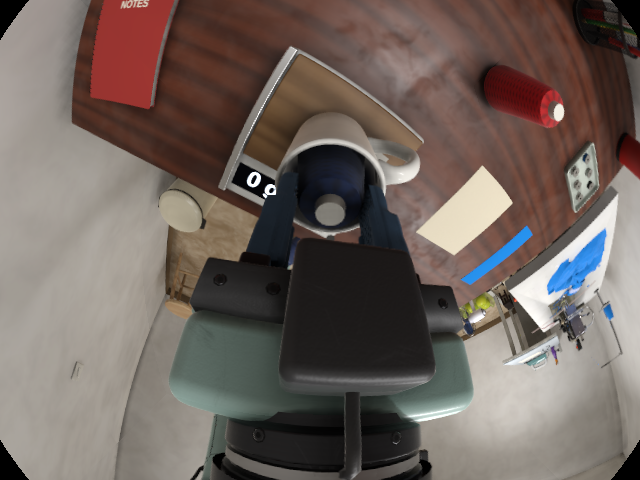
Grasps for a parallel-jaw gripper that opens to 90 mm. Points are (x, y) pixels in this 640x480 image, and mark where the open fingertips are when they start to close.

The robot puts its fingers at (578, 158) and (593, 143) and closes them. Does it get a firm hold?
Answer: No

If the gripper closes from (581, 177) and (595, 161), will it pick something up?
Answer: Yes

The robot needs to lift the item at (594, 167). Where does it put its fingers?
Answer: [[580, 164], [591, 137]]

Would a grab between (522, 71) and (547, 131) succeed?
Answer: Yes

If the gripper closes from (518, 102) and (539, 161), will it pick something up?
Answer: No

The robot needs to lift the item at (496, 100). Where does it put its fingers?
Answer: [[527, 129], [539, 70]]

